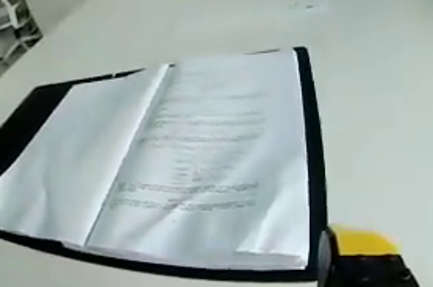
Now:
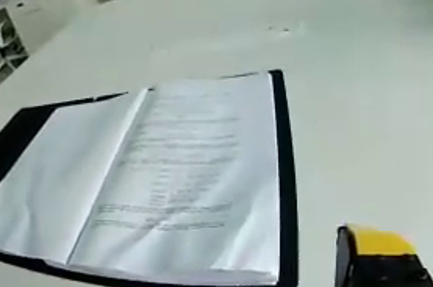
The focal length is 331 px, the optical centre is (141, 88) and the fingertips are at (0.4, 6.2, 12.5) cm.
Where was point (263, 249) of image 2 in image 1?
[292, 231]
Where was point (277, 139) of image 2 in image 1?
[304, 117]
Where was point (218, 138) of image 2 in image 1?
[242, 114]
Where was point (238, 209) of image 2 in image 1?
[265, 188]
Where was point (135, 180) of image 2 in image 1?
[156, 157]
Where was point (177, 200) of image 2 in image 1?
[201, 179]
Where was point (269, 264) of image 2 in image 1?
[298, 247]
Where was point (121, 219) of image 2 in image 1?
[142, 198]
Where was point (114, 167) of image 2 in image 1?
[135, 145]
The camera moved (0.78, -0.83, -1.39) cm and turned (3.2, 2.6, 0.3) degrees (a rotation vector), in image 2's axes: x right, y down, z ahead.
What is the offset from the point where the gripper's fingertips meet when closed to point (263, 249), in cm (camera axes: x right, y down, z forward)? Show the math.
In image 1: (292, 231)
Lens distortion: too large to triangulate
Estimated depth ~ 21.7 cm
Right of the camera ~ 9.2 cm
Down from the camera ~ 12.3 cm
From the fingertips = (right, down, depth) - fingertips = (9.2, 12.3, 21.7) - (0.4, 6.2, 12.5) = (8.8, 6.1, 9.2) cm
Between the fingers? no
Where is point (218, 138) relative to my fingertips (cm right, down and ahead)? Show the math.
In image 1: (242, 114)
Lens distortion: small
Without the rotation = (242, 114) rotated by (-3.2, -2.6, -0.3) degrees = (227, 132)
Parallax in x = 227 - 218 = 9 px, too small to triangulate
Estimated depth ~ 35.7 cm
Right of the camera ~ 8.5 cm
Down from the camera ~ 5.5 cm
From the fingertips = (right, down, depth) - fingertips = (8.5, 5.5, 35.7) - (0.4, 6.2, 12.5) = (8.1, -0.7, 23.2) cm
Between the fingers? no
